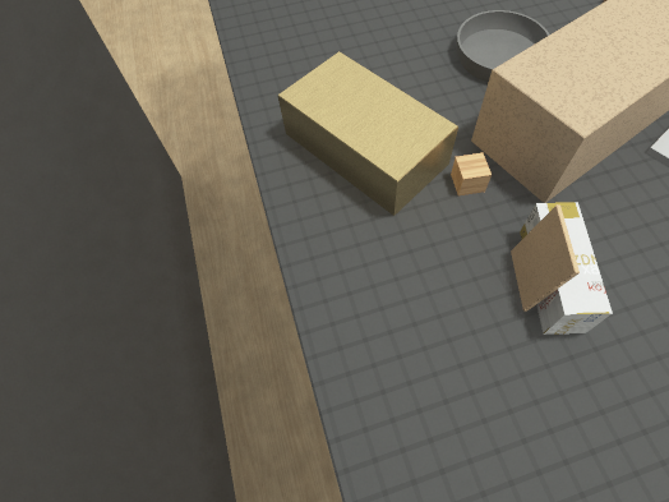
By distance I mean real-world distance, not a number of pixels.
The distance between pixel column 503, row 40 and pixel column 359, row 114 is 0.266 m.
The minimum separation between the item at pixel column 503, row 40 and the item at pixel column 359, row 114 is 0.124 m.
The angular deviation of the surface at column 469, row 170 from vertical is 89 degrees.
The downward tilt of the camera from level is 62 degrees.
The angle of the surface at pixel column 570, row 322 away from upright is 0 degrees.
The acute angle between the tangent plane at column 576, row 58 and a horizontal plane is 0 degrees.
